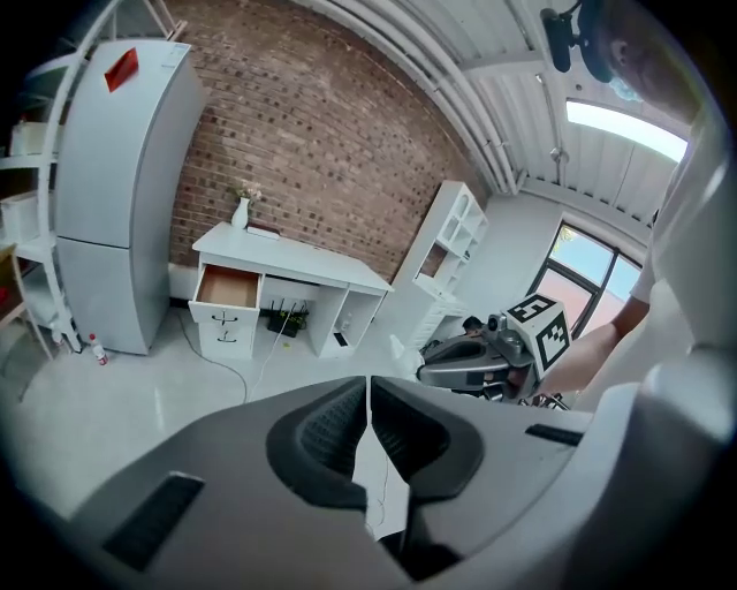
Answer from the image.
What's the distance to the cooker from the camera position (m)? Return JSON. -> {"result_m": null}
